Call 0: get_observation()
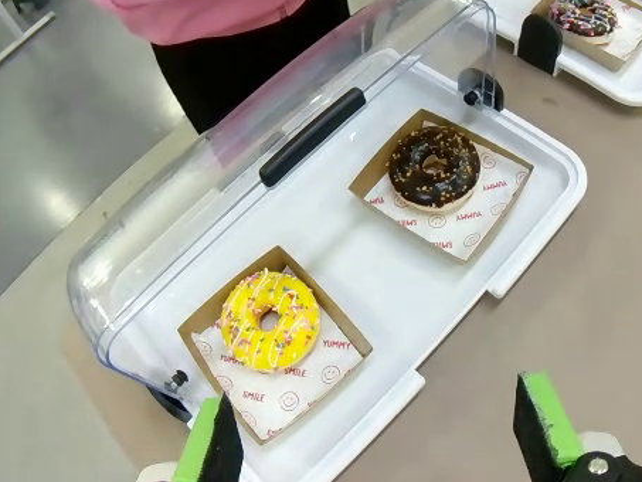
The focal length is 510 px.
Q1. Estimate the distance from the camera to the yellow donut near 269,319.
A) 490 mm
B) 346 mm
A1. A) 490 mm

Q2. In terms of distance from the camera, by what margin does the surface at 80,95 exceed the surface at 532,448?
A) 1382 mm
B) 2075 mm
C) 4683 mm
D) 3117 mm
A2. B) 2075 mm

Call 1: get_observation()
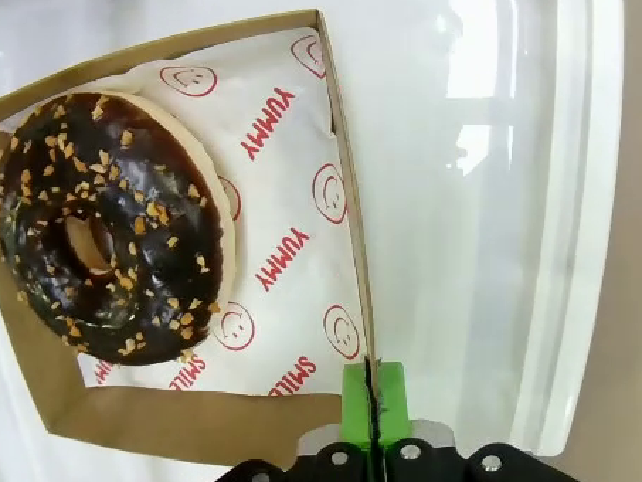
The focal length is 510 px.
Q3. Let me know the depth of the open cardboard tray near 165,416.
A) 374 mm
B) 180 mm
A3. B) 180 mm

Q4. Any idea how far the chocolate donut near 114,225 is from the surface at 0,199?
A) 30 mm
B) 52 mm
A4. B) 52 mm

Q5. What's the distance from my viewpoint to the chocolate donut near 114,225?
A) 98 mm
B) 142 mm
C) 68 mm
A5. B) 142 mm

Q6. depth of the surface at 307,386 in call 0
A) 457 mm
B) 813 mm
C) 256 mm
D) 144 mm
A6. A) 457 mm

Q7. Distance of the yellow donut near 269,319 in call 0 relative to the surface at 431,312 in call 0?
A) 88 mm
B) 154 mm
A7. B) 154 mm

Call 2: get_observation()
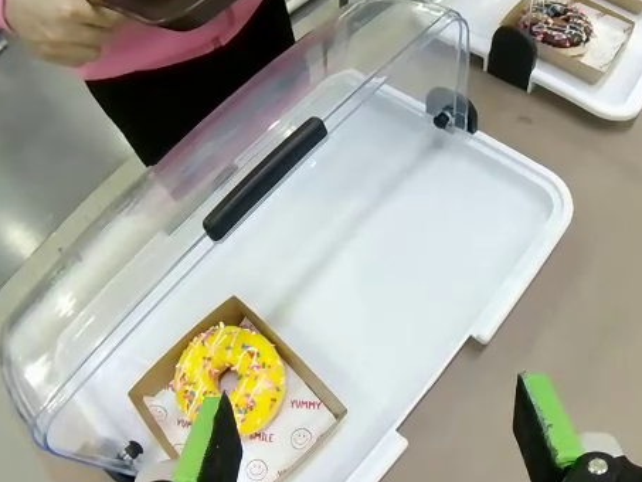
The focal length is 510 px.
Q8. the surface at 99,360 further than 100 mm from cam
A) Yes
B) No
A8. A) Yes

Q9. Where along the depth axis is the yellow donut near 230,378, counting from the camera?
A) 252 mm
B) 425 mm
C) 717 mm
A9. B) 425 mm

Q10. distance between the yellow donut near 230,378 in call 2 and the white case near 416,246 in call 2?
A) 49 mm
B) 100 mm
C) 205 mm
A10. C) 205 mm

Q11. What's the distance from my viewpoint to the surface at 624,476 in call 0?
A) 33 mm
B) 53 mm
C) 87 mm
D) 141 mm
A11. C) 87 mm

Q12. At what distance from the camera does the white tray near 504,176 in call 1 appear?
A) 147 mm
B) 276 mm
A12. A) 147 mm

